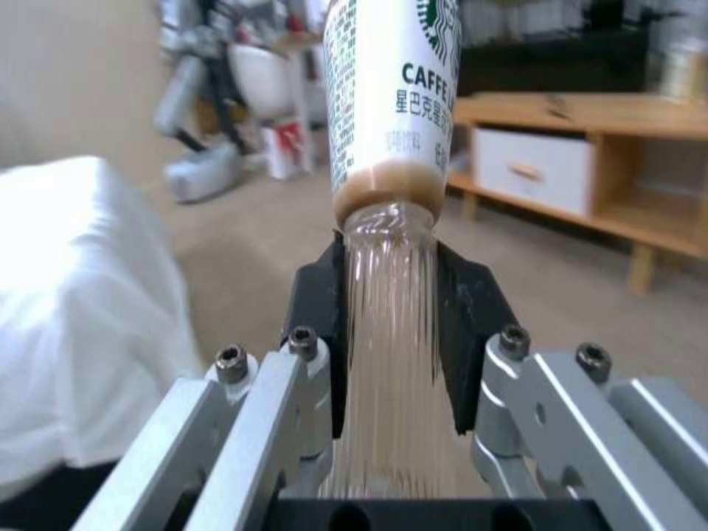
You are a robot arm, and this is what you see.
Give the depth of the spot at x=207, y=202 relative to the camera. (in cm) 267.3 centimeters
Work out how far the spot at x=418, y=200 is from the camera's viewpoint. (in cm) 12.4 centimeters
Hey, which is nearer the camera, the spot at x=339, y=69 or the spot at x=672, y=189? the spot at x=339, y=69
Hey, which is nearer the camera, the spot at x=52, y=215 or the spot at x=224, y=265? the spot at x=52, y=215
